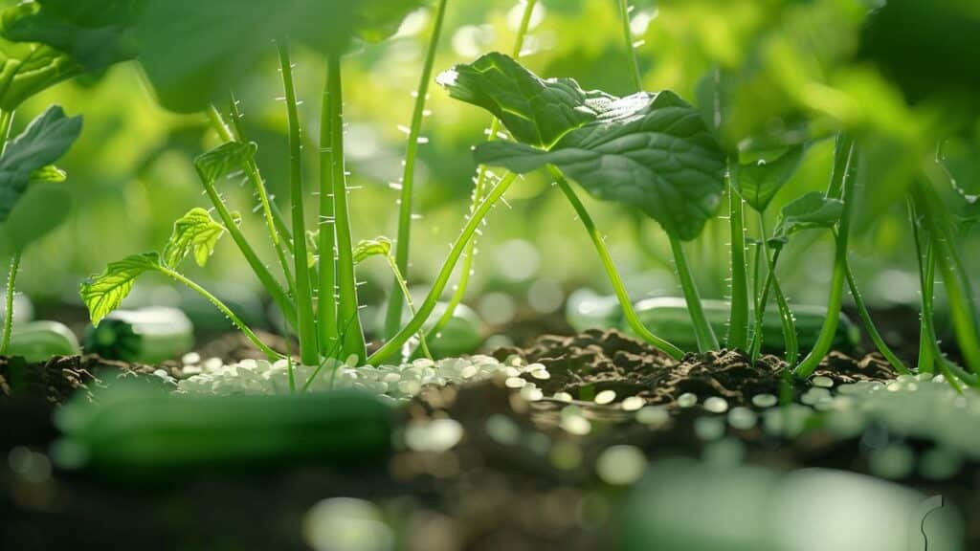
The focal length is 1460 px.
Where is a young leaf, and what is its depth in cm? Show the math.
Pixel: (601, 141)
Opposite edges: (442, 77), (721, 189)
Apparent size = √((721 - 442)² + (189 - 77)²) = 301 px
Actual size ≈ 17.7 cm
Distance from the camera = focal length × actual size / apparent size = 1460 × 17.7 / 301 = 85.9 cm
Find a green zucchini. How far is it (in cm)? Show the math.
Pixel: (216, 429)
Opposite edges: (55, 444), (393, 424)
Apparent size = √((393 - 55)² + (444 - 424)²) = 339 px
Actual size ≈ 16.3 cm
Distance from the camera = focal length × actual size / apparent size = 1460 × 16.3 / 339 = 70.2 cm
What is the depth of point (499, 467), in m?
0.698
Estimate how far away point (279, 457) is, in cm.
69.6
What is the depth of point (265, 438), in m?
0.696
